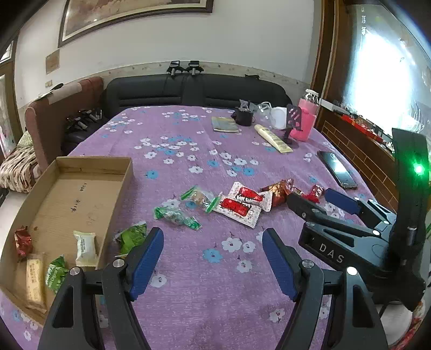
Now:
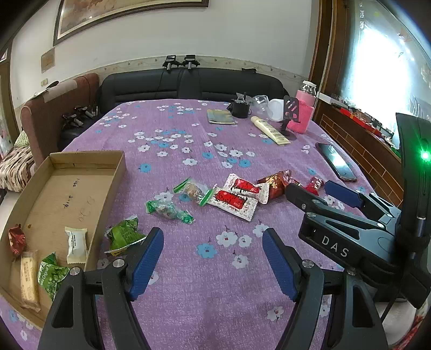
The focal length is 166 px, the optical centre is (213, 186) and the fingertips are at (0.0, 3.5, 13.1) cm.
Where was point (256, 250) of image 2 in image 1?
[259, 256]
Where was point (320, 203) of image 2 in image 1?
[319, 212]
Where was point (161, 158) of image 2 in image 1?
[167, 165]
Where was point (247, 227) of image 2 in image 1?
[251, 234]
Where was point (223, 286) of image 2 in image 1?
[228, 289]
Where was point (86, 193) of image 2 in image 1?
[94, 198]
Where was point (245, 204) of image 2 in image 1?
[249, 212]
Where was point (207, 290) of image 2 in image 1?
[213, 292]
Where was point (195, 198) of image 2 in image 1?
[201, 205]
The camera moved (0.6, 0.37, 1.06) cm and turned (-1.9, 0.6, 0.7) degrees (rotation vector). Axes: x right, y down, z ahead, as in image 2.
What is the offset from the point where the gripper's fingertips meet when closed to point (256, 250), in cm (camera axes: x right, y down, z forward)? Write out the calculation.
Match in image 1: (259, 256)
Lens distortion: small
Corrected for the turn = (259, 256) rotated by (1.9, -0.6, -0.7) degrees = (257, 249)
Parallax in x = 257 - 256 = 1 px, too small to triangulate
Depth ≈ 19.1 cm
Right of the camera ≈ 5.4 cm
Down from the camera ≈ 8.1 cm
From the fingertips = (right, down, depth) - fingertips = (5.4, 8.1, 19.1) - (0.0, 3.5, 13.1) = (5.4, 4.6, 6.0) cm
Between the fingers? no
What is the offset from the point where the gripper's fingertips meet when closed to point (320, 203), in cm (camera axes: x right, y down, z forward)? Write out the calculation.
Match in image 1: (319, 212)
Lens distortion: too large to triangulate
Depth ≈ 11.3 cm
Right of the camera ≈ 8.7 cm
Down from the camera ≈ 1.4 cm
From the fingertips = (right, down, depth) - fingertips = (8.7, 1.4, 11.3) - (0.0, 3.5, 13.1) = (8.7, -2.1, -1.8) cm
Between the fingers? no
